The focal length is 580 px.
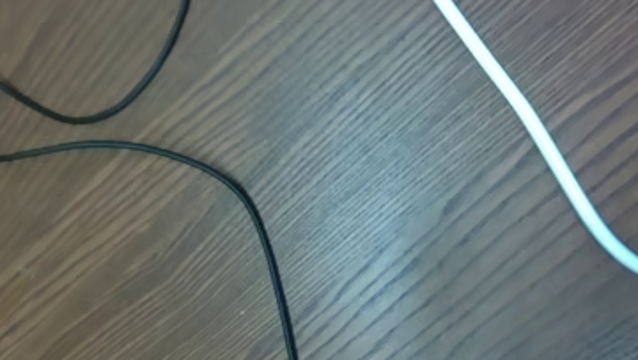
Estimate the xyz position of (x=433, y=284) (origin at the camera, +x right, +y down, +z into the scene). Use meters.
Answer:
(0.064, 0.060, 0.337)

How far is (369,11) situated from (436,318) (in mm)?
183

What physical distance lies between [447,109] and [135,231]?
217 millimetres

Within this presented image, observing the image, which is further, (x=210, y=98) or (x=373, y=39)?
(x=210, y=98)

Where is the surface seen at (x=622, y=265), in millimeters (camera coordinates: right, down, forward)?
(154, 45, 314)

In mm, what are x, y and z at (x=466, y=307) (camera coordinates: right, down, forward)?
(82, 72, 332)

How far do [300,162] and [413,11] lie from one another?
0.108m

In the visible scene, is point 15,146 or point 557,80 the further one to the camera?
point 15,146

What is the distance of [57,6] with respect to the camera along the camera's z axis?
40.9 centimetres

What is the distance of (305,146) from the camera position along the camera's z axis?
0.359 metres

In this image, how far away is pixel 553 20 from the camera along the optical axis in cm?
32.9

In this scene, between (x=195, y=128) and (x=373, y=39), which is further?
(x=195, y=128)

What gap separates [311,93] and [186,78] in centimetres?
8.6

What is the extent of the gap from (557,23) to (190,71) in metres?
0.216

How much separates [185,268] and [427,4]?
220 millimetres

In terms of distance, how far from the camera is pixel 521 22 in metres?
0.333

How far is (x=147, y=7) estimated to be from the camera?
39.0 cm

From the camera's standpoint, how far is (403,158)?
34.5cm

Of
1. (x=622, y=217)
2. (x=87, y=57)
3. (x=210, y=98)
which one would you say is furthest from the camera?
(x=87, y=57)

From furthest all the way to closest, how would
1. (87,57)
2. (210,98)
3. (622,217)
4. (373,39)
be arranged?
(87,57) > (210,98) > (373,39) > (622,217)

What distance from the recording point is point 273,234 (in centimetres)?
36.2

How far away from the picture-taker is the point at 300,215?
0.358m

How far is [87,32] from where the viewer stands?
40.2 centimetres
